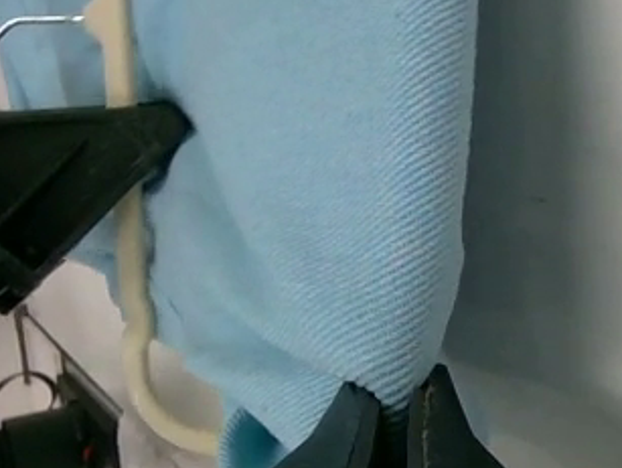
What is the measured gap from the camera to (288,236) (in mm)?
191

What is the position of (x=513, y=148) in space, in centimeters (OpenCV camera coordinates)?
(4.8, -2.0, 18.6)

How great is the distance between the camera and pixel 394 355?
0.144m

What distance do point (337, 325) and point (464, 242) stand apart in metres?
0.062

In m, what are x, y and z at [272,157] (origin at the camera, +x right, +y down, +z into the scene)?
(-0.009, -0.019, 0.208)

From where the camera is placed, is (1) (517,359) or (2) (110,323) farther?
(2) (110,323)

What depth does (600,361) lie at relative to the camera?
0.554 feet

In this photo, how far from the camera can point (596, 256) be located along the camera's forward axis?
0.166 metres

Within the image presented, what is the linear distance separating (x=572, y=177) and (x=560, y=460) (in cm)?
6.9

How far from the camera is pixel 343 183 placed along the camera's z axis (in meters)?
0.174

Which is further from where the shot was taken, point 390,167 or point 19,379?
point 19,379

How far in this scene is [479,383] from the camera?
0.209m

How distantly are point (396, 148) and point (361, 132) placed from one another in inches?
0.59

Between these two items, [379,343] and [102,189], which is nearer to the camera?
[379,343]

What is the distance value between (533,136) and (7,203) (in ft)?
0.672

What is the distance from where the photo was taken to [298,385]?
0.179 m

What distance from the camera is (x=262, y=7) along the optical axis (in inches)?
8.74

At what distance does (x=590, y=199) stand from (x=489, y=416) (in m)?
0.071

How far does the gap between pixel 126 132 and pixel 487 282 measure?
0.162 m

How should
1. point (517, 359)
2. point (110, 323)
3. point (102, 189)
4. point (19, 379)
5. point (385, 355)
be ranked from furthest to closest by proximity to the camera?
point (19, 379), point (110, 323), point (102, 189), point (517, 359), point (385, 355)

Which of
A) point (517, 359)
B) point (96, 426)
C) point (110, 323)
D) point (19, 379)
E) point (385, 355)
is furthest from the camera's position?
point (19, 379)

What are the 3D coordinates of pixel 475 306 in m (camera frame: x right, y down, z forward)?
(0.043, 0.019, 0.207)

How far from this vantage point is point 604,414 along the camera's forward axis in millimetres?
169
